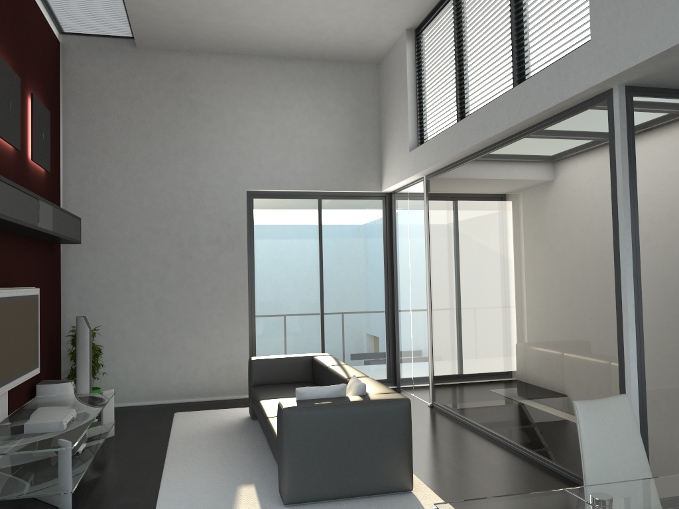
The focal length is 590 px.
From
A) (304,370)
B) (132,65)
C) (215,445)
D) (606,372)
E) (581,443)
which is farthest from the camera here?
(132,65)

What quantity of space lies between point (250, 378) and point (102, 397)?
1495 mm

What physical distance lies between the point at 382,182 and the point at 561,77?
4133mm

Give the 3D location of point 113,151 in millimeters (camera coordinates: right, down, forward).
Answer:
(-2829, -1288, 7346)

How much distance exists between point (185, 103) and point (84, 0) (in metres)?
1.62

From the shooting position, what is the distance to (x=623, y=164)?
3.73 m

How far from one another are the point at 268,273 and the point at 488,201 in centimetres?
340

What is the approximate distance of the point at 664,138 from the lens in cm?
382

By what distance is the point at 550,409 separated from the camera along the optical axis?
14.9 ft

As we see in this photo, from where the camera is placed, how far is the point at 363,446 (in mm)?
3985

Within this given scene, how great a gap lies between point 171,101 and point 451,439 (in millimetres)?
5305

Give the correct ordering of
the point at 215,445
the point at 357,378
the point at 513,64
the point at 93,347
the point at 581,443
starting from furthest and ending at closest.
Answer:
the point at 93,347, the point at 215,445, the point at 513,64, the point at 357,378, the point at 581,443

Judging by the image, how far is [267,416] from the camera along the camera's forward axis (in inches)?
192

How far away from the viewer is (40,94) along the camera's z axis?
6332 mm

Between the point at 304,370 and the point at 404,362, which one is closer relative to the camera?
the point at 304,370

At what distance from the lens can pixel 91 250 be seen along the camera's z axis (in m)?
7.24

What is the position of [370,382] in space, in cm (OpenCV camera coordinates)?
(25, 103, 474)

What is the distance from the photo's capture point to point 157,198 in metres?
7.44

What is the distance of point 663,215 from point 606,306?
0.68 meters

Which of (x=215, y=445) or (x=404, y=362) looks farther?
(x=404, y=362)

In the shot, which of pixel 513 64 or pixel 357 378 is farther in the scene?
pixel 513 64

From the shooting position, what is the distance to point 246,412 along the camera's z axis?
6.70m

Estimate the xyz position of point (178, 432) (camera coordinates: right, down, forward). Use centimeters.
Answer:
(-161, 178, 588)
